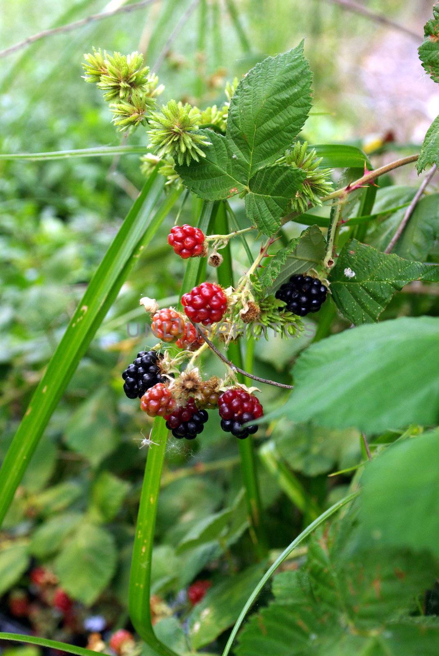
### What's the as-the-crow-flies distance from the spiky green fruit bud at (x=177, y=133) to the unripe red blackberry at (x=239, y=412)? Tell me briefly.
They're about 10.3cm apart.

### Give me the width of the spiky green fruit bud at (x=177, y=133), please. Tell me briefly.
roughly 2.3cm

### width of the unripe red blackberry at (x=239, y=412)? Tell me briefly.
Around 1.8cm, I'd say.

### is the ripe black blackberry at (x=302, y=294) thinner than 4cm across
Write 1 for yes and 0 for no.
1

